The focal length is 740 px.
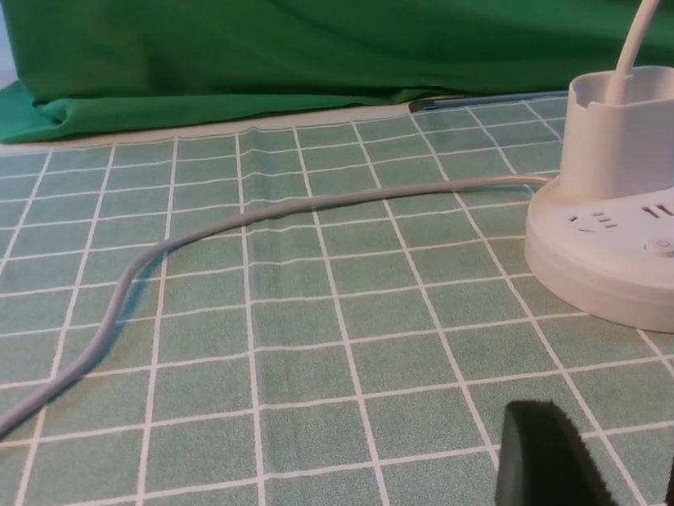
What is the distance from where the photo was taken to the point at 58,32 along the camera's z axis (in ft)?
1.989

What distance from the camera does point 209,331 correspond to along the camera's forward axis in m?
0.388

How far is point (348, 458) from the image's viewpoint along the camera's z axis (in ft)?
1.008

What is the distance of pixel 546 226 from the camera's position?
403mm

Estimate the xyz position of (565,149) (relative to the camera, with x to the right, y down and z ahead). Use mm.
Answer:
(130, -59, 420)

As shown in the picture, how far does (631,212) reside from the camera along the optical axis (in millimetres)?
397

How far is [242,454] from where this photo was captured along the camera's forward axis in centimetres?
31.3

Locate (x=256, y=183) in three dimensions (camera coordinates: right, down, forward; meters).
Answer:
(-0.058, -0.050, 0.531)

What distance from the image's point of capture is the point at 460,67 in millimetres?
628

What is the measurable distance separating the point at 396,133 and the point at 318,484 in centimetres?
35.9

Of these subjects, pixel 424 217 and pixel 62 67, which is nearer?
pixel 424 217

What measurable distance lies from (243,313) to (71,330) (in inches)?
3.59

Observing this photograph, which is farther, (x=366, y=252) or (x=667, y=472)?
(x=366, y=252)

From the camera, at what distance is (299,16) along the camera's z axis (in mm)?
605

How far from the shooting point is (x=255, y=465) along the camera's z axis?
0.307 meters

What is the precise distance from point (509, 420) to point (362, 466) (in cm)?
20.8

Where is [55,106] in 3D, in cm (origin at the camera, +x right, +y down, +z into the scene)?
(-23.9, -12.4, 63.4)

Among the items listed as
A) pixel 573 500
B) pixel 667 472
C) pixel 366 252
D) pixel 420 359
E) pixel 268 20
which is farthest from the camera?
pixel 268 20

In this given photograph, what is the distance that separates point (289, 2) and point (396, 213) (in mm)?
220

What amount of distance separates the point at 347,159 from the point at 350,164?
1.0 centimetres

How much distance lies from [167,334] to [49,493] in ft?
0.348

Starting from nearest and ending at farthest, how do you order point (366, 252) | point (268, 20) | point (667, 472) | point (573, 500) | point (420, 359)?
point (573, 500), point (667, 472), point (420, 359), point (366, 252), point (268, 20)

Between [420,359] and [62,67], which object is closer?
[420,359]
